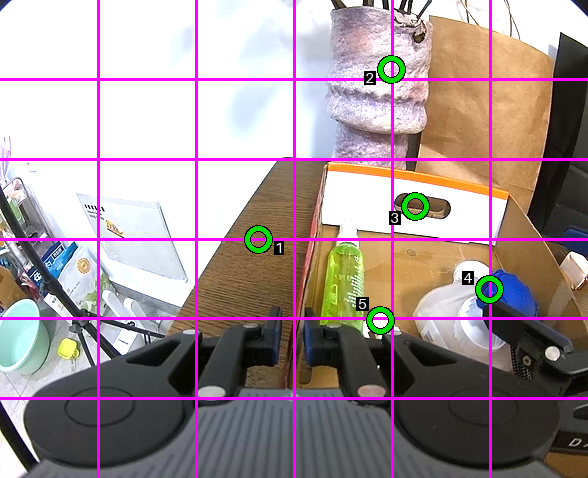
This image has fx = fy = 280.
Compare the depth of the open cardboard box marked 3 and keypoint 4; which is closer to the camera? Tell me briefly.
That's keypoint 4.
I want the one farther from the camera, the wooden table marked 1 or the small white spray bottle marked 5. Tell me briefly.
Farther: the wooden table
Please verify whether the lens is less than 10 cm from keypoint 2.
No.
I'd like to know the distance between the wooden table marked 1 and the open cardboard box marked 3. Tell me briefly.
I get 18.1 cm.
